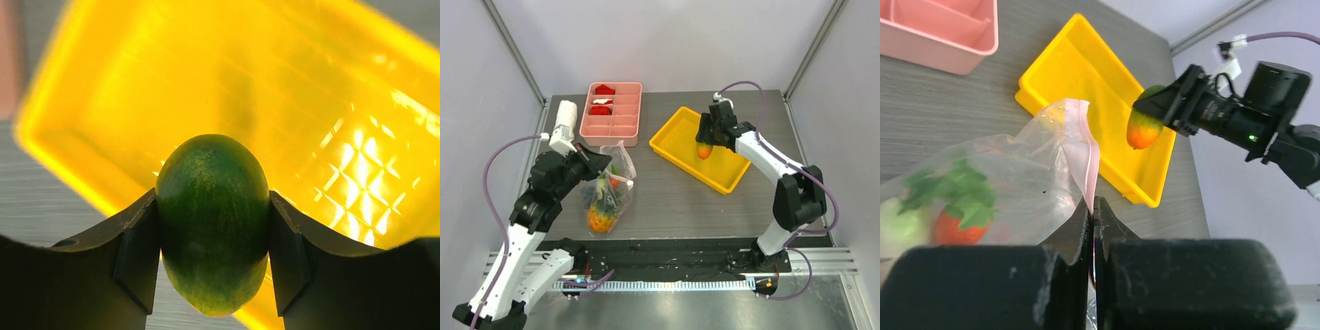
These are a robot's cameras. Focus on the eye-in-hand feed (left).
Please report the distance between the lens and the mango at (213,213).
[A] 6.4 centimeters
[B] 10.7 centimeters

B

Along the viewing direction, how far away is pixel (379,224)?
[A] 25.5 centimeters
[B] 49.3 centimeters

A

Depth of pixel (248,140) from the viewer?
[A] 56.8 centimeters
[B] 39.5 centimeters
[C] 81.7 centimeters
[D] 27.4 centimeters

D

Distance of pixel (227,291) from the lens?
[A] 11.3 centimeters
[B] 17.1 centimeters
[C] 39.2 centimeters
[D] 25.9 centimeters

A

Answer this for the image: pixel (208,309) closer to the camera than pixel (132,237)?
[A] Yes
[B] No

B

